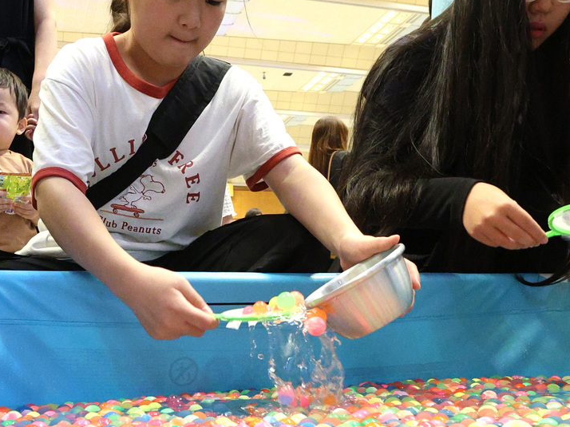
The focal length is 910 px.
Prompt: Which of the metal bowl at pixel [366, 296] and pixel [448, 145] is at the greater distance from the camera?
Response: pixel [448, 145]

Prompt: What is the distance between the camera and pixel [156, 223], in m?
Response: 1.67 m

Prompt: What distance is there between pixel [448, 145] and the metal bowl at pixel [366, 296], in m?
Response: 0.62 m

